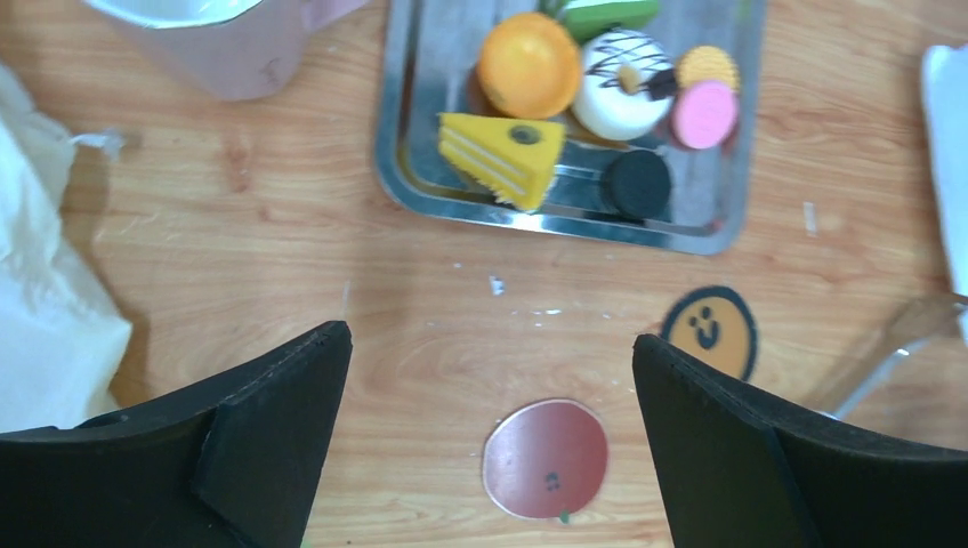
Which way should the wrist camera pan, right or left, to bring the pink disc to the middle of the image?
Right.

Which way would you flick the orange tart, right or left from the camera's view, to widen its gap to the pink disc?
Left.

